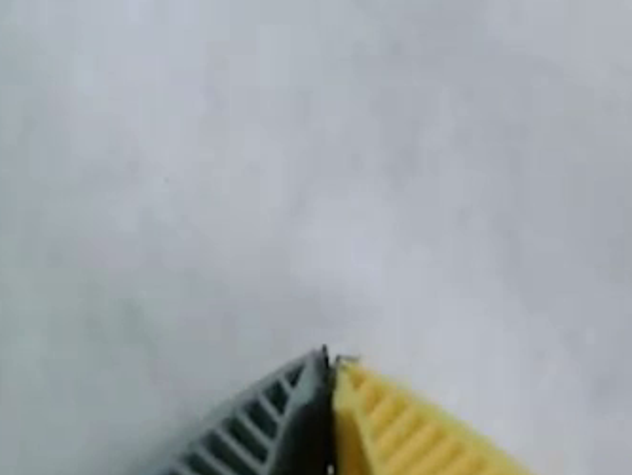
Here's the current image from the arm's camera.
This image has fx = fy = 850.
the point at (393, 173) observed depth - 14.8 cm
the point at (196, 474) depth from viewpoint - 10.2 cm
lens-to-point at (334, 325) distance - 14.4 cm
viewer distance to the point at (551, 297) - 14.2 cm
